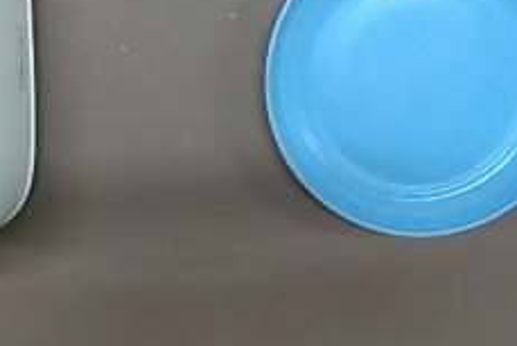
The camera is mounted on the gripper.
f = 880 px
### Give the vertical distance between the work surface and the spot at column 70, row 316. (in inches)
0.0 inches

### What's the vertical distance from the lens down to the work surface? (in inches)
22.3 inches

